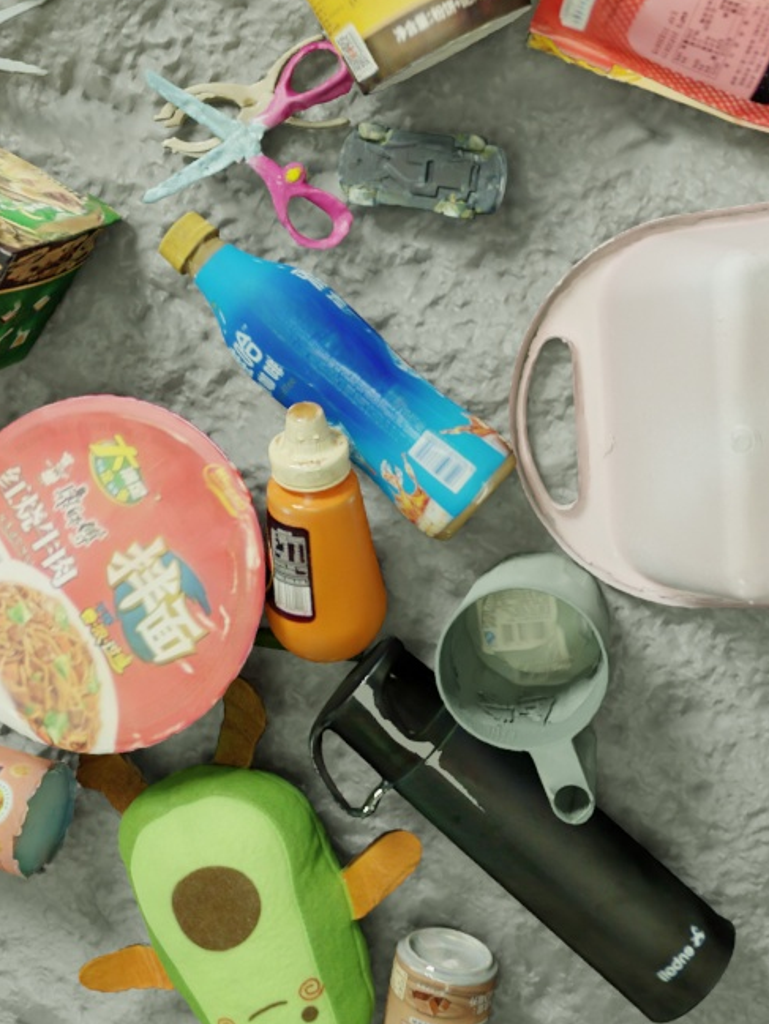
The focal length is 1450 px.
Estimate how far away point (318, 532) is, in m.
0.724
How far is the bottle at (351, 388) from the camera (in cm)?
76.7
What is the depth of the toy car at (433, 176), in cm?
75.3
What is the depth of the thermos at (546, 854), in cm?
77.2
